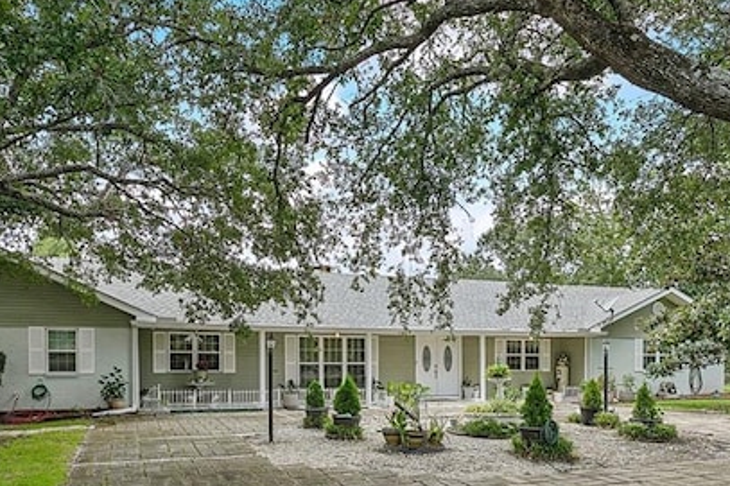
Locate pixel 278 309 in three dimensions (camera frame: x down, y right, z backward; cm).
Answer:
(182, -237, -1680)

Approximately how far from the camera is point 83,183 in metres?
9.55

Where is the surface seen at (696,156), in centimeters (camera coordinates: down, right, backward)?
(-102, 395, -772)

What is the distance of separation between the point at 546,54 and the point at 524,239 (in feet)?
8.46

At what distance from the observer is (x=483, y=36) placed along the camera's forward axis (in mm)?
7746

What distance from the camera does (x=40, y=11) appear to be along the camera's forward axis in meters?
5.31

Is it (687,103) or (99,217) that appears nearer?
(687,103)

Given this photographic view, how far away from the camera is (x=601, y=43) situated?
184 inches

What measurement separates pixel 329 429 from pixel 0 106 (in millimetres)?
7621

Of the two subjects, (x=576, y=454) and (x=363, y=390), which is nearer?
(x=576, y=454)

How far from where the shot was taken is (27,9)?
252 inches

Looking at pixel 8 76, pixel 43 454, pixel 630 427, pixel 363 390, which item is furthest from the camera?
pixel 363 390

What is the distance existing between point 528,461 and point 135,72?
23.9 feet

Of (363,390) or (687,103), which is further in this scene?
(363,390)

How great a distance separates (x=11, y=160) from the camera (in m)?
9.48

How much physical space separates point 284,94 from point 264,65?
33.9 inches

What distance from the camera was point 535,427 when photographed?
947cm

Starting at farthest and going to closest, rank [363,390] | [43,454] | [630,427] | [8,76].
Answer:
[363,390] > [630,427] > [43,454] > [8,76]

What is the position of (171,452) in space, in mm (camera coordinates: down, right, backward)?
(3249, -3003, -9354)

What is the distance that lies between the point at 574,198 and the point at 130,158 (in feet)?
20.4

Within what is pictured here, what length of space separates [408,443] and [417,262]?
9.68 feet

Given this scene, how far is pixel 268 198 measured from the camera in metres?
8.26

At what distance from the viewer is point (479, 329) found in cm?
1861
